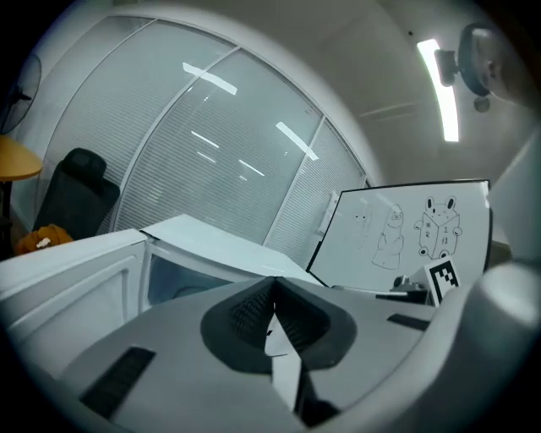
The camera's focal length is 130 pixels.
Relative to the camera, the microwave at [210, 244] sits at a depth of ten inches.
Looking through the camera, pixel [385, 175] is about seventy inches away.
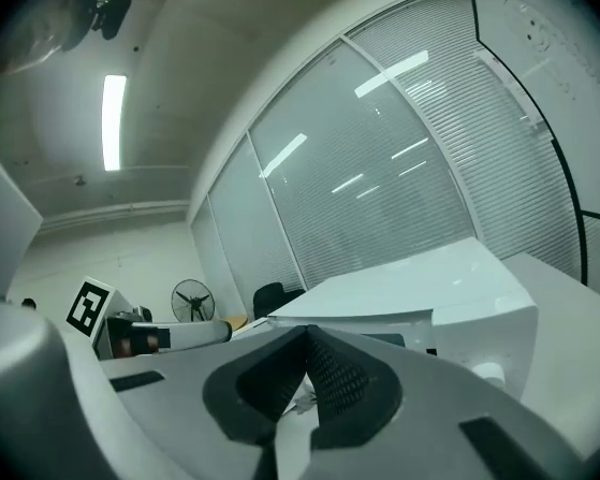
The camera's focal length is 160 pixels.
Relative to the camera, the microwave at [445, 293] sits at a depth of six inches.
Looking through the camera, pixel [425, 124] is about twenty-one inches away.
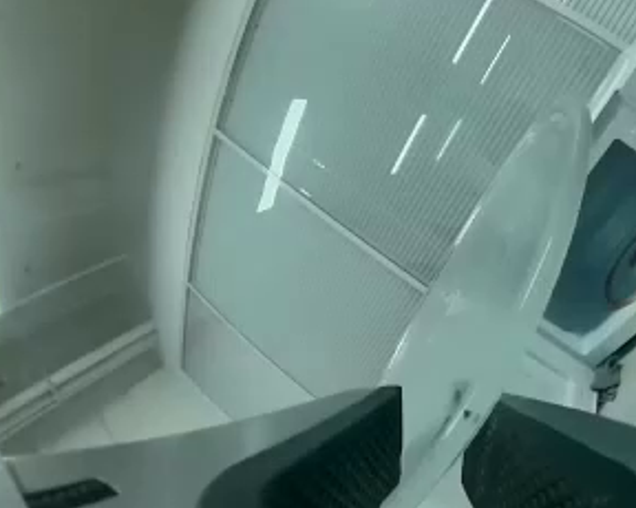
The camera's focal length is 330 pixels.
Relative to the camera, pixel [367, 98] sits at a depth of forty-three inches.
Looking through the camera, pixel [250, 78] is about fifty-five inches away.
